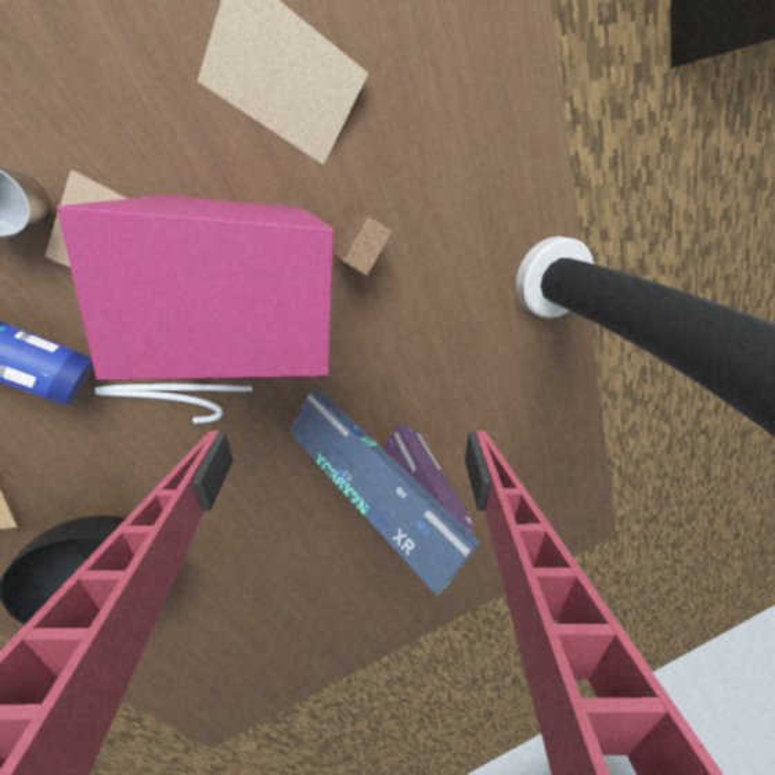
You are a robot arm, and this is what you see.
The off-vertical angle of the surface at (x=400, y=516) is 33°.
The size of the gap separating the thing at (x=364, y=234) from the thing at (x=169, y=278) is 0.032 metres.
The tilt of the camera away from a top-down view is 30°.
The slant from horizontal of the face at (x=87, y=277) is 0°.
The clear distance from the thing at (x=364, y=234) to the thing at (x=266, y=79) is 0.050 metres.
